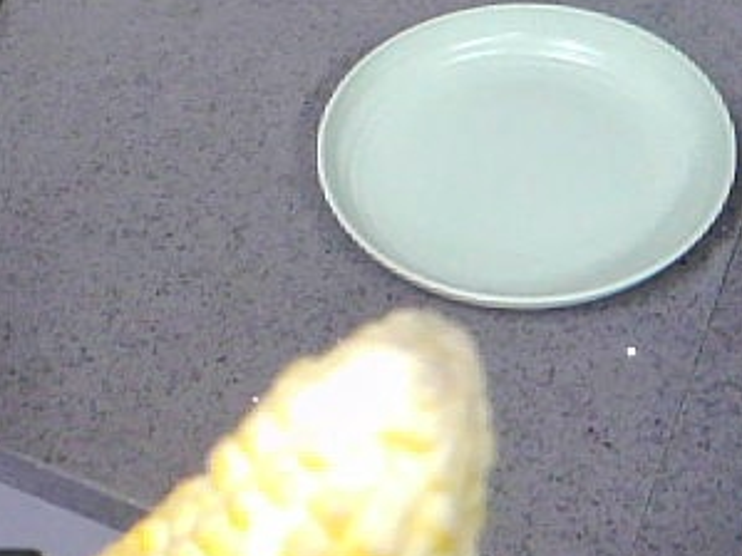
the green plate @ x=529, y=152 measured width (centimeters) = 19
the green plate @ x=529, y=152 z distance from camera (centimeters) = 62
